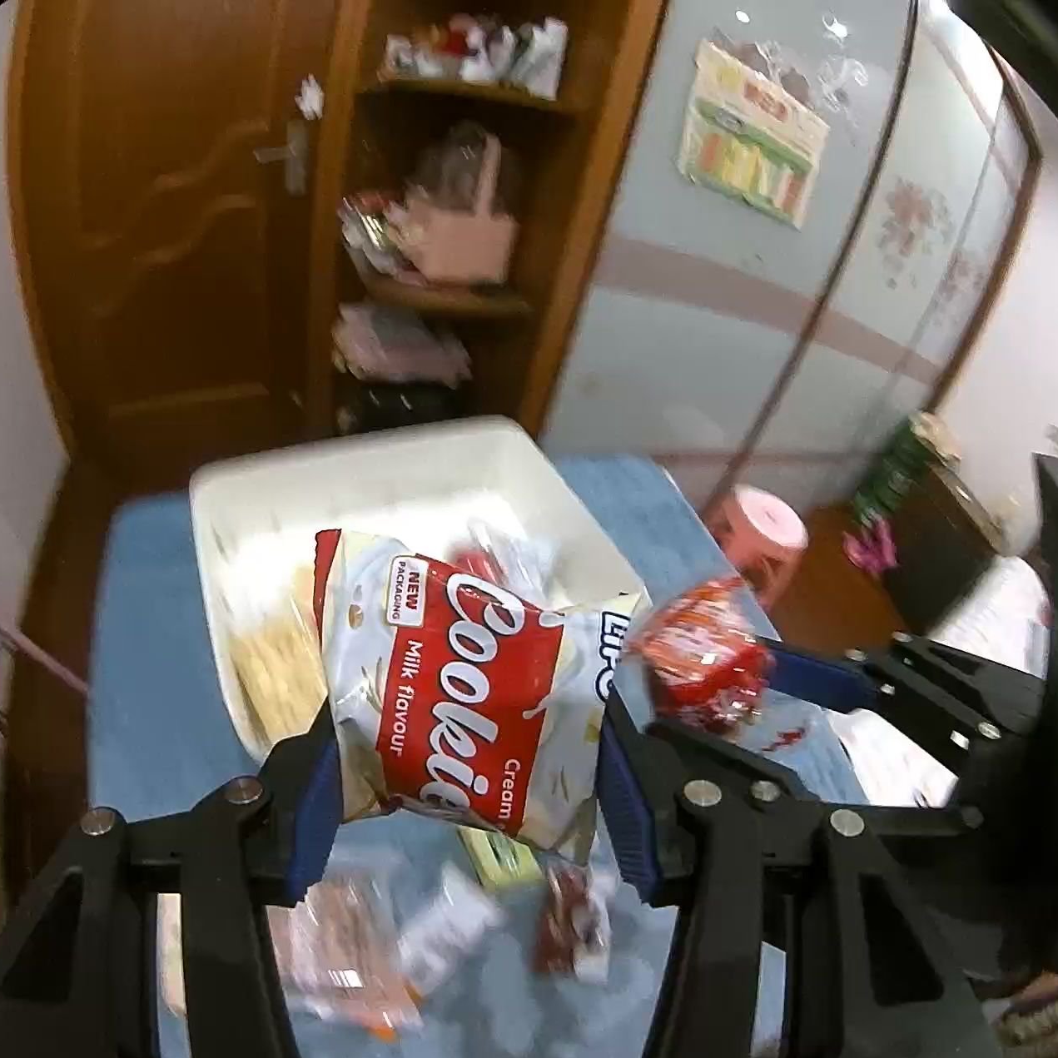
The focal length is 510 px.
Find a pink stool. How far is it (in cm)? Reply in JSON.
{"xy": [757, 531], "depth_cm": 125.8}
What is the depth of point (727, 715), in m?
0.138
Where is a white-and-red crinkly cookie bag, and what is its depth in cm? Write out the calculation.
Pixel: (466, 697)
Opposite edges: (324, 670), (600, 725)
Size in pixels = √((600 − 324)² + (725 − 670)²) = 281 px
Physical size ≈ 5.9 cm
Depth = focal length × physical size / size in pixels = 510 × 5.9 / 281 = 10.7 cm
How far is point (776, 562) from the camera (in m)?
1.353
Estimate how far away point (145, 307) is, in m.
1.100
